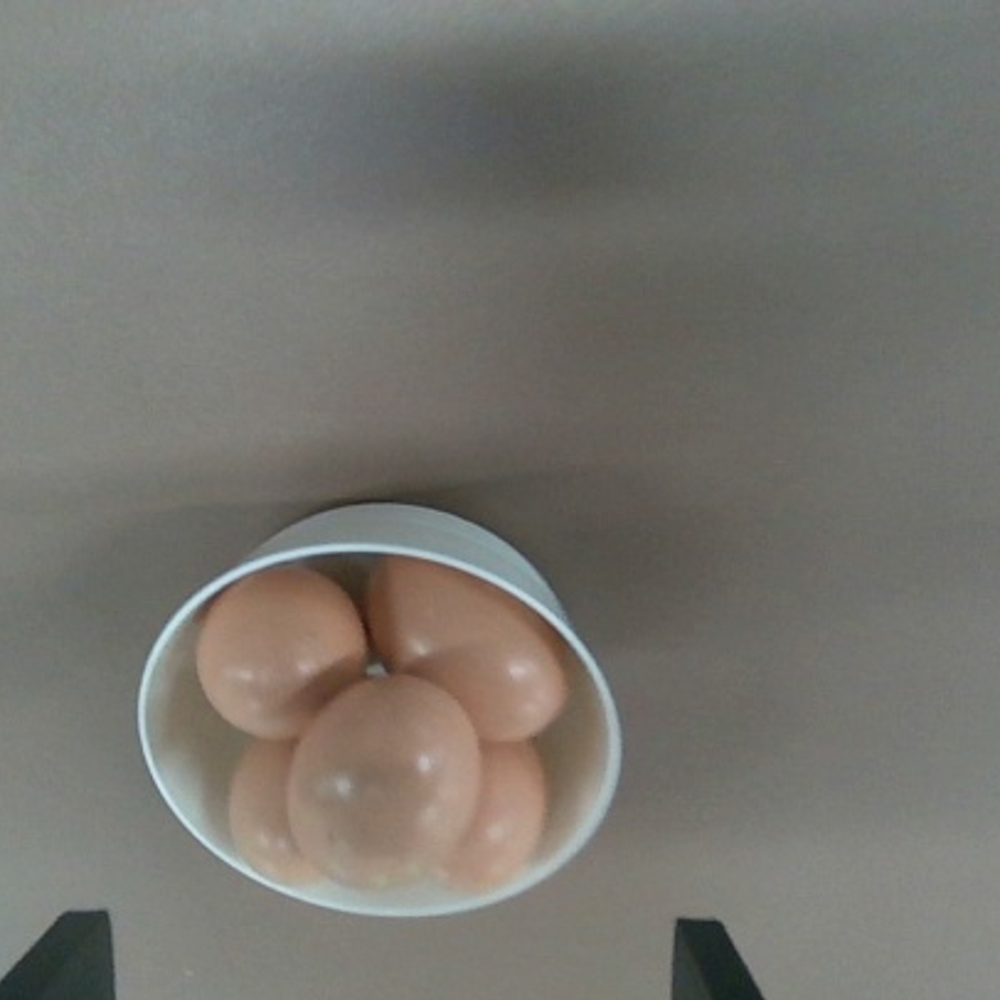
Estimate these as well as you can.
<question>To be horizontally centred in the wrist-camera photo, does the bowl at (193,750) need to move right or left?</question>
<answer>Right</answer>
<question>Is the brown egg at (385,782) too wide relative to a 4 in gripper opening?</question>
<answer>No</answer>
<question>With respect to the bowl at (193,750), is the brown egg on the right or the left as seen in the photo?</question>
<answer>Right</answer>
